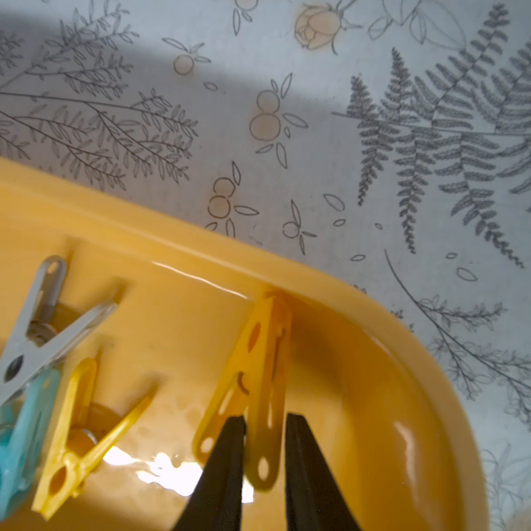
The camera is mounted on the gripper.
Input: Would the grey clothespin at (33, 350) remain out ahead of the end effector after it moves 1 cm forward?
A: No
B: Yes
Output: B
Input: In gripper coordinates, how is the teal clothespin at (9, 444) offset from the fingertips?
A: 9.9 cm right; 2.5 cm up; 1.2 cm forward
B: 9.9 cm left; 2.5 cm down; 1.2 cm forward
C: 9.9 cm left; 2.5 cm up; 1.2 cm forward
D: 9.9 cm right; 2.5 cm down; 1.2 cm forward
Output: B
Input: does the gripper's pointing line pass within 3 cm of the yellow clothespin at (251, 386)
A: No
B: Yes
Output: B
Input: I'd like the distance from the camera to the yellow clothespin at (251, 386).
A: 29.8 cm
B: 53.0 cm
C: 16.7 cm
D: 9.4 cm
Output: D
